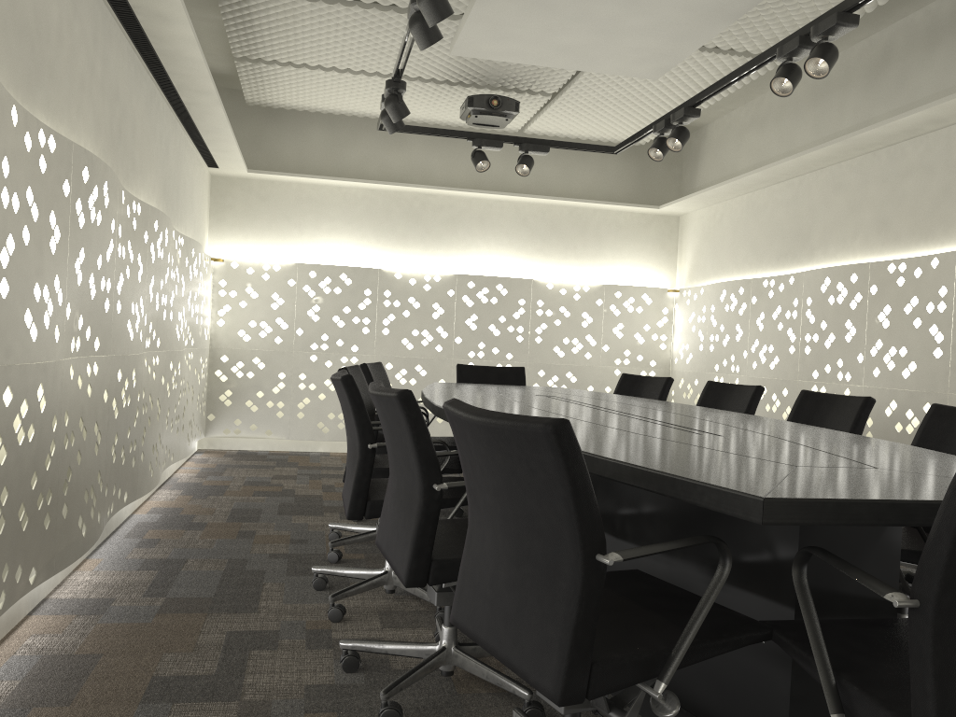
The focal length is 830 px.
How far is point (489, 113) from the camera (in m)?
5.077
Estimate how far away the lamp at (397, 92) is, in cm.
385.7
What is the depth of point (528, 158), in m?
4.825
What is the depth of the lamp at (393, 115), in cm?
407.6
